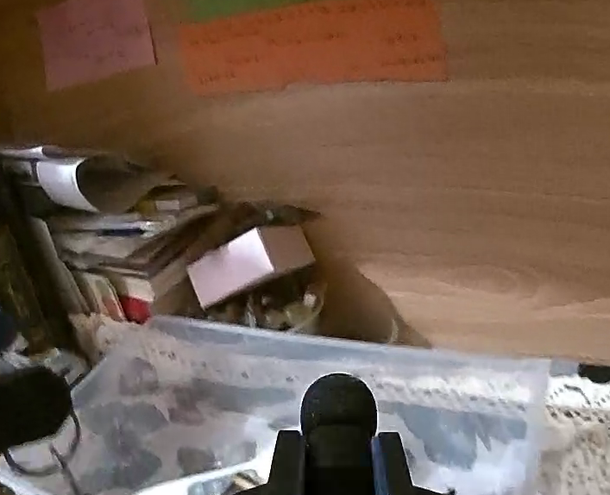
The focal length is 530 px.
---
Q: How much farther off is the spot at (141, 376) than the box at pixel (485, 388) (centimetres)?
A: By about 5.1 cm.
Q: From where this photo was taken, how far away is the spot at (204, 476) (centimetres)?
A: Depth: 27.8 cm.
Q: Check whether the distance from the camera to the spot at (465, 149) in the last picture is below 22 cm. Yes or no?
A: no
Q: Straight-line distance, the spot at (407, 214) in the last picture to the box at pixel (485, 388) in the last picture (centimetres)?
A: That's roughly 13.8 cm.
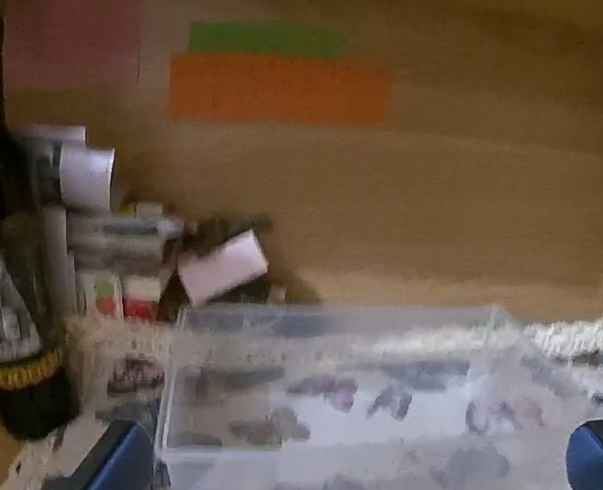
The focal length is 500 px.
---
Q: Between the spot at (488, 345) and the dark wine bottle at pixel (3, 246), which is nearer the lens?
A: The dark wine bottle at pixel (3, 246) is the nearer one.
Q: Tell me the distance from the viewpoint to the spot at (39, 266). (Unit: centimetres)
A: I'd estimate 29.7 cm.
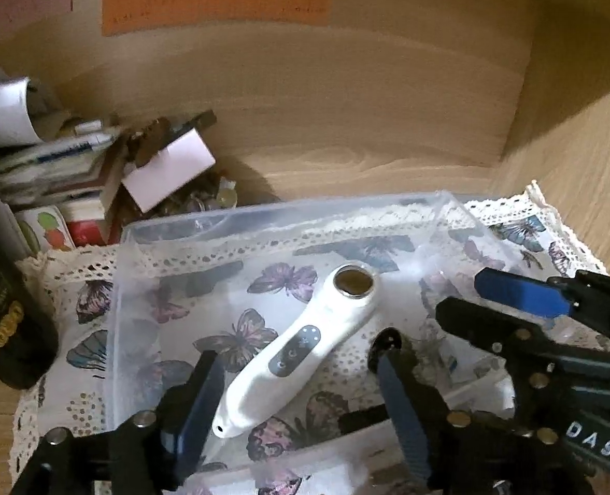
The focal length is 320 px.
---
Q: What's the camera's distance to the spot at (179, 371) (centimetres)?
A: The spot at (179, 371) sits about 18.3 cm away.
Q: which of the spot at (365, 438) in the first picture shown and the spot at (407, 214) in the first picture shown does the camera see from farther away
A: The spot at (407, 214) in the first picture shown is the farther one.
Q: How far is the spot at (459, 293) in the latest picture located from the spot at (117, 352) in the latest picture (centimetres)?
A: They're about 25.7 cm apart.
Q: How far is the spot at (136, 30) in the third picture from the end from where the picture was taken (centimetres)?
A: I'd say 41.7 cm.
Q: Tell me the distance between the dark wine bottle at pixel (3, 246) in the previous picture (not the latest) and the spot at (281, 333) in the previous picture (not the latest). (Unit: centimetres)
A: approx 21.7 cm
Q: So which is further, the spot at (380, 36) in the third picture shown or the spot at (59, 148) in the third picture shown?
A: The spot at (380, 36) in the third picture shown sits farther back.
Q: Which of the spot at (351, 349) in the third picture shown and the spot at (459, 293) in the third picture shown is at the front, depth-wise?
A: The spot at (351, 349) in the third picture shown is nearer the lens.
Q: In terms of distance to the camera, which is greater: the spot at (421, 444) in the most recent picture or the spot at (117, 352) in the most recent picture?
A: The farther one is the spot at (117, 352) in the most recent picture.
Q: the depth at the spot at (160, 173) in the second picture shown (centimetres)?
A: Roughly 45.6 cm.
